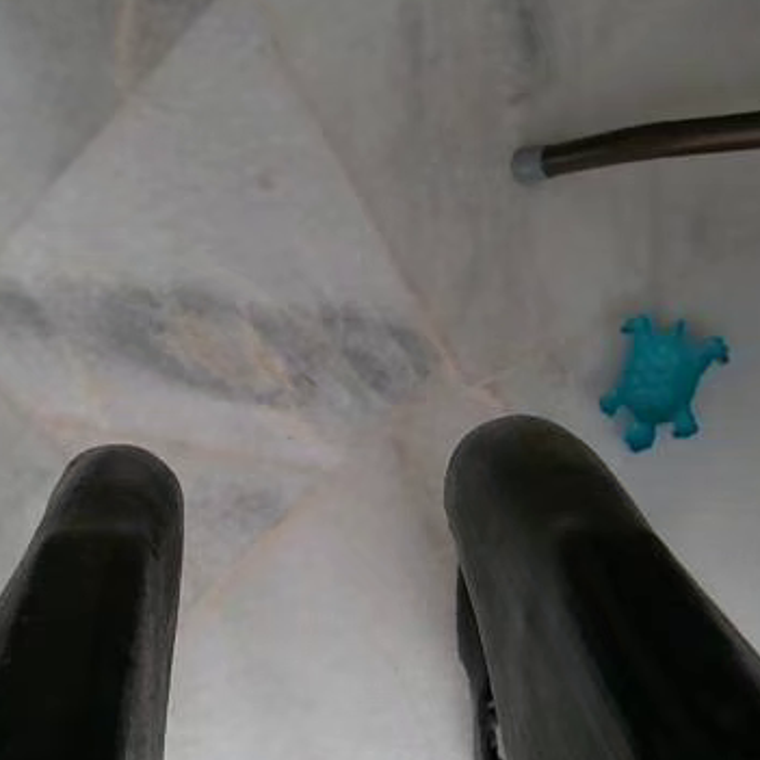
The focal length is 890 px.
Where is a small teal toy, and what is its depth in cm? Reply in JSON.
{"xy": [661, 377], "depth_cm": 63.1}
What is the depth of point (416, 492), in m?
0.669
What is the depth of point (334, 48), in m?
0.692
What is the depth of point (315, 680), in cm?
68.3
